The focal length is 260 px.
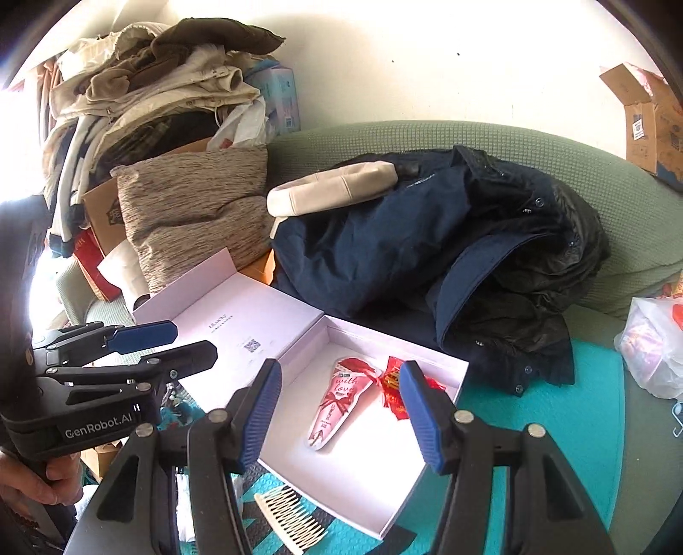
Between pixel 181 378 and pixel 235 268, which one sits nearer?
pixel 181 378

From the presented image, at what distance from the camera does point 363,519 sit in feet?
0.659

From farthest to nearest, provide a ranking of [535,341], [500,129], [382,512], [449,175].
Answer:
[500,129], [535,341], [449,175], [382,512]

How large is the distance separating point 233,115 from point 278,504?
84.4 cm

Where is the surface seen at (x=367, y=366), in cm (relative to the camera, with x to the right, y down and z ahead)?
(4.1, 10.5, 37.0)

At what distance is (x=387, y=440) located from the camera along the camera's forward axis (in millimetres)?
277

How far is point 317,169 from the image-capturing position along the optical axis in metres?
0.597

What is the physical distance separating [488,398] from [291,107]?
2.989 feet

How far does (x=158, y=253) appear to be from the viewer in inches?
15.65

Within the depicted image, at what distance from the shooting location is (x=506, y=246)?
24.2cm

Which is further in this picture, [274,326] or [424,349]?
[274,326]

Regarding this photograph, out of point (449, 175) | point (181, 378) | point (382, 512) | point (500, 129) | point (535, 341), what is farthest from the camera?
point (500, 129)

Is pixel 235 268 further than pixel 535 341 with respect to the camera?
Yes

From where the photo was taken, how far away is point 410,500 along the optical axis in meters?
0.212

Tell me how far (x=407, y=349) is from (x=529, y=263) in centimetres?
20.1

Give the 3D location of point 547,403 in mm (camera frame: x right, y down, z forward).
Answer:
(289, 151, 256)

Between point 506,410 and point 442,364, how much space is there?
116 millimetres

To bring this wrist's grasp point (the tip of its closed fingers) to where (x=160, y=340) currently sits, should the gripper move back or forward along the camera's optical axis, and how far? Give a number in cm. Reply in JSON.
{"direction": "forward", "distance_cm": 3.5}

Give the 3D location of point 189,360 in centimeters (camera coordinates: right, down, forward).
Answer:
(-8.8, 3.8, 13.2)

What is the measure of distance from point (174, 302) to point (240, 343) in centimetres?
16.8

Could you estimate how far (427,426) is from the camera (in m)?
0.079

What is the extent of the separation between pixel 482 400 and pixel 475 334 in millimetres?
92

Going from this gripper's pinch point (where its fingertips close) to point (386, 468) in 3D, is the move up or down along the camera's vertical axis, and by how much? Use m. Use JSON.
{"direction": "down", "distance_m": 0.161}

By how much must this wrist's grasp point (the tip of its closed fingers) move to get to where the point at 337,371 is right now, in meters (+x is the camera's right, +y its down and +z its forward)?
(-0.005, 0.074, 0.237)

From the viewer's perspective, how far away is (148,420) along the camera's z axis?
7.9 centimetres

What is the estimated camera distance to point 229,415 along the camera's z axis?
7.5 cm

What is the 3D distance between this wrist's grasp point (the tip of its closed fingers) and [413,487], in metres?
0.165
